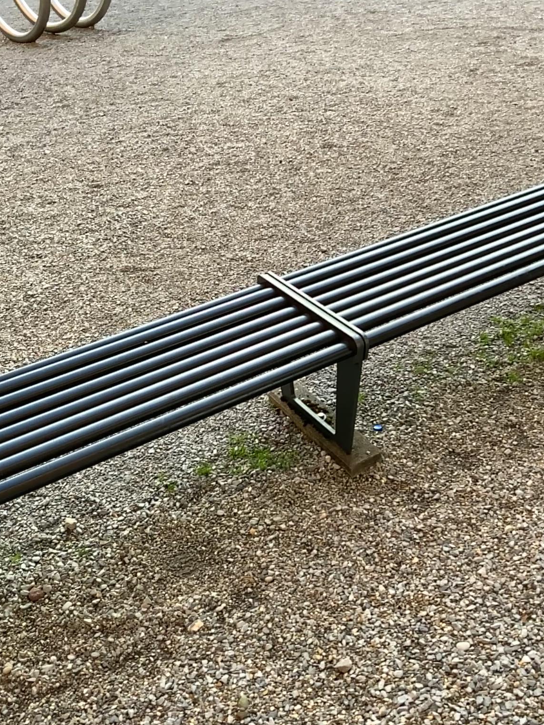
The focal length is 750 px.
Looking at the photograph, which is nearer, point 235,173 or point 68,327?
point 68,327

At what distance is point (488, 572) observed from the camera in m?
1.93

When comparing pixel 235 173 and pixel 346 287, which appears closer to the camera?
pixel 346 287

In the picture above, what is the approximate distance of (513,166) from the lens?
4.41m

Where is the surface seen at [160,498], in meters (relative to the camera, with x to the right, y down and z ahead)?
(-0.34, 0.41, 2.31)

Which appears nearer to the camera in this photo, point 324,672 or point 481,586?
point 324,672

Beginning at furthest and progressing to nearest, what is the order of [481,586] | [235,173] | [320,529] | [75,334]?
[235,173] → [75,334] → [320,529] → [481,586]

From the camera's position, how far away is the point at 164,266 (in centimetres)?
373

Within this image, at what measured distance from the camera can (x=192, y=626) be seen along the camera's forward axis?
1.87m

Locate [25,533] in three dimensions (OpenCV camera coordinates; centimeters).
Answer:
(-72, 50, 222)

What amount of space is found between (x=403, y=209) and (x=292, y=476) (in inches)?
87.8

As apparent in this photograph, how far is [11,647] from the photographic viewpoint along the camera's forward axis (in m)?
1.87

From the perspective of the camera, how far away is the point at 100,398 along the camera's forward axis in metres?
1.93

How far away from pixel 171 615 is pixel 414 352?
4.64 ft

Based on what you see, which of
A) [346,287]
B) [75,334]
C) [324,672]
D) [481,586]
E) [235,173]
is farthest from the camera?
[235,173]

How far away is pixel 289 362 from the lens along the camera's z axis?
206 centimetres

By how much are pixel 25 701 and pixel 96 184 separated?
11.9 feet

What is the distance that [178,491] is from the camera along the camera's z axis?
233 centimetres

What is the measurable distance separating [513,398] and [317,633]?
1159 millimetres

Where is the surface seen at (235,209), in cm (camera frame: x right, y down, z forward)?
(-21, -87, 425)

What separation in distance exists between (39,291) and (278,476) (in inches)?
71.6

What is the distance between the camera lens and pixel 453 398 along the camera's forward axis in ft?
8.56

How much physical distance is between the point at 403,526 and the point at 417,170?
116 inches
